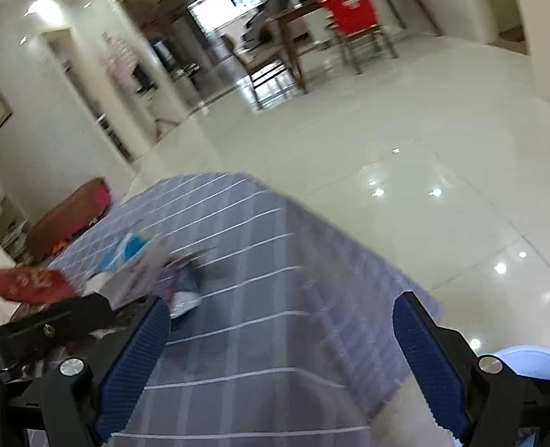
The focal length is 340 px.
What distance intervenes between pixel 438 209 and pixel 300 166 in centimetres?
90.2

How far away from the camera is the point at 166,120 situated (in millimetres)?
4218

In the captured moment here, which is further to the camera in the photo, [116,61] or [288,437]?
[116,61]

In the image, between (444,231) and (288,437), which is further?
(444,231)

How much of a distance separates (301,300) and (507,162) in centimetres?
130.7

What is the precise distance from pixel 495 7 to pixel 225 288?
9.536 ft

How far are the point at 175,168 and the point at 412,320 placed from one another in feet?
10.009

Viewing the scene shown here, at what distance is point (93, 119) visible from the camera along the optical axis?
2.972 meters

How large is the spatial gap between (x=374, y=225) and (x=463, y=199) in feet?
1.185

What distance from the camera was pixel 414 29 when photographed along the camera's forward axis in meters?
2.881

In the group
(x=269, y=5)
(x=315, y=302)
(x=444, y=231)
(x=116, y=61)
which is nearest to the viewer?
(x=315, y=302)

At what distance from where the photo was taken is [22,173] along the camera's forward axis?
273.9cm

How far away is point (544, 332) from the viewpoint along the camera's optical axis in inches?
24.98

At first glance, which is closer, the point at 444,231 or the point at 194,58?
the point at 444,231

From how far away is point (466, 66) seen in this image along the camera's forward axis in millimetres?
1858

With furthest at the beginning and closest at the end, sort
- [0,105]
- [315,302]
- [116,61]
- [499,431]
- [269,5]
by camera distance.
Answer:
1. [269,5]
2. [116,61]
3. [0,105]
4. [315,302]
5. [499,431]

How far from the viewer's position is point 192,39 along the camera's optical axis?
14.588 ft

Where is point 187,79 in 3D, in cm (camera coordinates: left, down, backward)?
(127.1, -207.4, -446.0)

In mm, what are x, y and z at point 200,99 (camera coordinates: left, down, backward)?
(1073, -1763, -4521)

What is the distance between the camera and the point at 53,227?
2.852m

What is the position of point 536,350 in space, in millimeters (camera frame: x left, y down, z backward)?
(-454, 229, -427)

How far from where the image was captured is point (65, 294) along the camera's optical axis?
365 millimetres

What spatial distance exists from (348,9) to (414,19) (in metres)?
1.037
